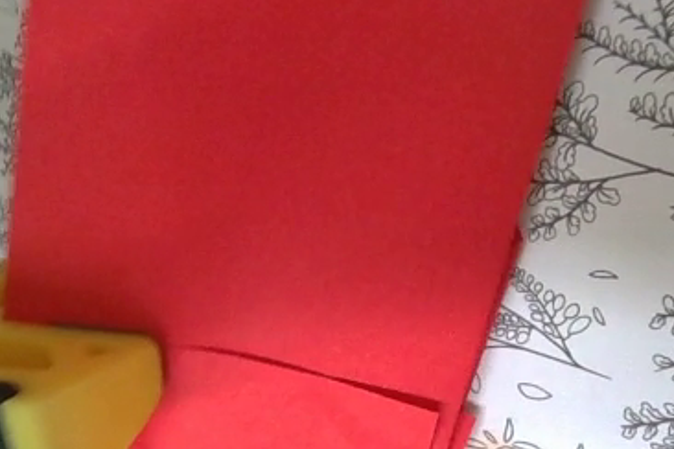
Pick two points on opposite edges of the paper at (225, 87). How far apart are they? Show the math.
Real size ≈ 10.1 cm
Edges: (28, 49), (538, 149)
Size in pixels = √((538 - 28)² + (149 - 49)²) = 520 px
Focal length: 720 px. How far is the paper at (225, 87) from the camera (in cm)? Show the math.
Depth = focal length × real size / size in pixels = 720 × 10.1 / 520 = 14.0 cm
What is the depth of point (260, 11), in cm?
14.0
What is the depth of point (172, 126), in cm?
14.4
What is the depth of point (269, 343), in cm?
15.6
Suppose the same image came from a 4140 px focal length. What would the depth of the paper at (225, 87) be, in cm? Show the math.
Depth = focal length × real size / size in pixels = 4140 × 10.1 / 520 = 80.4 cm
